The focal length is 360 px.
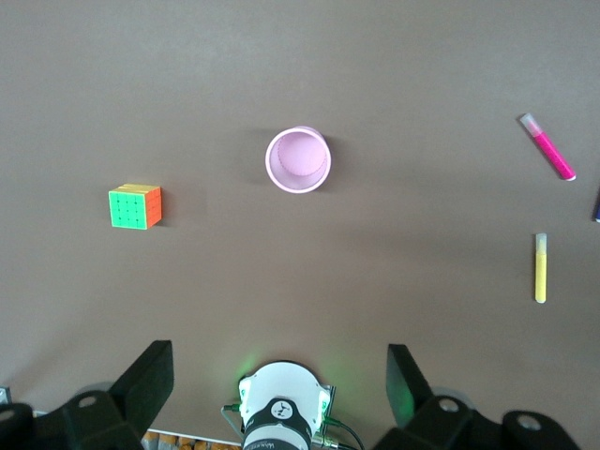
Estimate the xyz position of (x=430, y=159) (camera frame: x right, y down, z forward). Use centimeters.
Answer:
(20.7, -11.2, 58.6)

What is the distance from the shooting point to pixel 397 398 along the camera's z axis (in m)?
0.134

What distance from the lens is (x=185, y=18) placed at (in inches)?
21.27

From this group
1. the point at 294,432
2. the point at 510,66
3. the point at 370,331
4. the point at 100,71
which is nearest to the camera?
the point at 510,66

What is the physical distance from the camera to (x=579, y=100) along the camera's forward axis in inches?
21.42

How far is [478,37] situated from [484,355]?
561 millimetres

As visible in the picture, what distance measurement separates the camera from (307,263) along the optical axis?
2.160ft

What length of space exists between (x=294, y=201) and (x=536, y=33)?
434mm

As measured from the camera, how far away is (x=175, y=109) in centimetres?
58.4

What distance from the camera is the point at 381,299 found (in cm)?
67.2

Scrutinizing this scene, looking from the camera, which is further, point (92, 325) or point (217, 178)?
point (92, 325)

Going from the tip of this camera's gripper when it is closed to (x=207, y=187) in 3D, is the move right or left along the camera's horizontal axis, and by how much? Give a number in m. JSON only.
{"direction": "left", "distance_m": 0.152}

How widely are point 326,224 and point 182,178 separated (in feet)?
0.853

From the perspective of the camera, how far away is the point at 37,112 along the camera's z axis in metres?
0.599

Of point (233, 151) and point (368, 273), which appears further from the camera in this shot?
point (368, 273)

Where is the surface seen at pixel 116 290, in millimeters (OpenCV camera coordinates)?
(-361, 119, 702)

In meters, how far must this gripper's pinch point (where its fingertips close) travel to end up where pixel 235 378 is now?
0.652

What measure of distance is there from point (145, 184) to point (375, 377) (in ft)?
1.878

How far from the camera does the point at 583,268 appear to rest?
62.8 cm

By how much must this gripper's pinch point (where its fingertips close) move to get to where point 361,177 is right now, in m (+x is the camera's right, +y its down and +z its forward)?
(0.108, -0.147, 0.438)

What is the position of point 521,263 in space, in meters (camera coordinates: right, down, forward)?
(0.385, 0.061, 0.633)

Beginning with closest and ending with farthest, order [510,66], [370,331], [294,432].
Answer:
[510,66] → [294,432] → [370,331]

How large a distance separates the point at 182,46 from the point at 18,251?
0.501 m

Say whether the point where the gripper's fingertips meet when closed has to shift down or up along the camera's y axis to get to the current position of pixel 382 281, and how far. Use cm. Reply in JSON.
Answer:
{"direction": "down", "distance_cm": 3.4}

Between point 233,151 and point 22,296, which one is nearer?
point 233,151

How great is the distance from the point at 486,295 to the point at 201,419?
25.54 inches

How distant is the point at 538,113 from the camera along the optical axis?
55.3 centimetres
